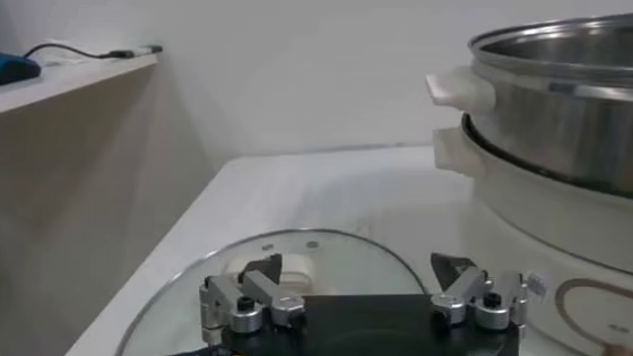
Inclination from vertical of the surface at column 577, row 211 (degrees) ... 9
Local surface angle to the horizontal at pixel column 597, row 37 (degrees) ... 71
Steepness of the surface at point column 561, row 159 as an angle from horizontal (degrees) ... 89
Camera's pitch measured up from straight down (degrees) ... 64
